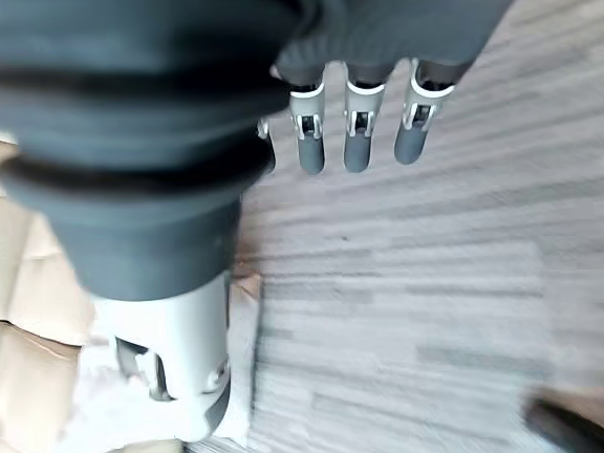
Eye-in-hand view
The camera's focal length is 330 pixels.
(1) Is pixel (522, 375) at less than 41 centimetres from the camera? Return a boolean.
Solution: false
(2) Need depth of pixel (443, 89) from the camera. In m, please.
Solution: Around 0.116 metres.
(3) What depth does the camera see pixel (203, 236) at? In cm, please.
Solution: Pixel (203, 236) sits about 6.9 centimetres away.
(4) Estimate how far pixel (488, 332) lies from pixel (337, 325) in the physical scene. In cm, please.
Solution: 30.3 centimetres or so.
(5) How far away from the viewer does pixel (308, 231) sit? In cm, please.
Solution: Roughly 88.8 centimetres from the viewpoint.
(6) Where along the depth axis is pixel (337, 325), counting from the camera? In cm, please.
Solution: Roughly 76.7 centimetres.
